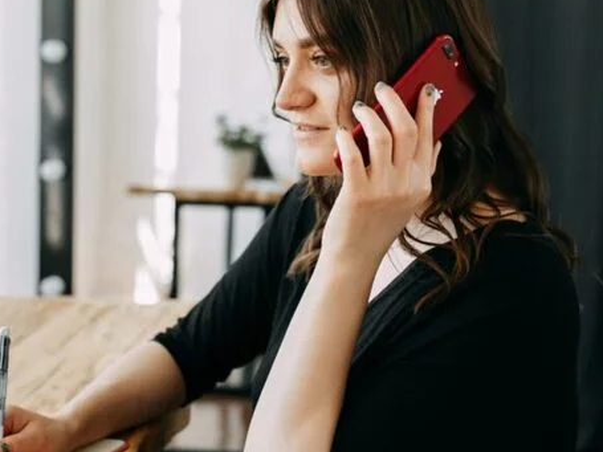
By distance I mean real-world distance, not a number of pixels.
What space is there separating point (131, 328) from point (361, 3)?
751 mm

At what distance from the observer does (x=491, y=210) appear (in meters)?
1.20

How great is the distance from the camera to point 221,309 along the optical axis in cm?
147

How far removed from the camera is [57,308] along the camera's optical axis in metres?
1.74

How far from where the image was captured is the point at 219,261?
371 cm

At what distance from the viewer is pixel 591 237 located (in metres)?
2.56

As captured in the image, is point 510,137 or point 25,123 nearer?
point 510,137

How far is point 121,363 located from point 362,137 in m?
0.48

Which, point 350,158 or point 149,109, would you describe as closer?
point 350,158

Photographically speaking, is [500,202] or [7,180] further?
[7,180]

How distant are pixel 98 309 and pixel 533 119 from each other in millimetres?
1312

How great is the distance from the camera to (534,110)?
2.56 meters

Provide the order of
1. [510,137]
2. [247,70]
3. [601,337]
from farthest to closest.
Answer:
1. [247,70]
2. [601,337]
3. [510,137]

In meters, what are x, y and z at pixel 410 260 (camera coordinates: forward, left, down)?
(1.23, -0.13, 0.04)

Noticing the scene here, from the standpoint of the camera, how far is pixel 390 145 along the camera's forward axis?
1.06 m

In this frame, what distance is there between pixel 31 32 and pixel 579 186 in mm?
1585

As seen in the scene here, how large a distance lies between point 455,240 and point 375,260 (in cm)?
11

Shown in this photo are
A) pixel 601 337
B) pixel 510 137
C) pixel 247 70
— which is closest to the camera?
pixel 510 137

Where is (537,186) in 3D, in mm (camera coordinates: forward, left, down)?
(1260, -287, -49)

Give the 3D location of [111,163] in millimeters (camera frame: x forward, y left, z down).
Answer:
(3717, 704, -231)

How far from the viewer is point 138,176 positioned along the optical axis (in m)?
3.75

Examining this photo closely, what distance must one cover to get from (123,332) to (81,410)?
1.47 ft

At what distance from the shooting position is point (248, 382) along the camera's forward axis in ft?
10.4
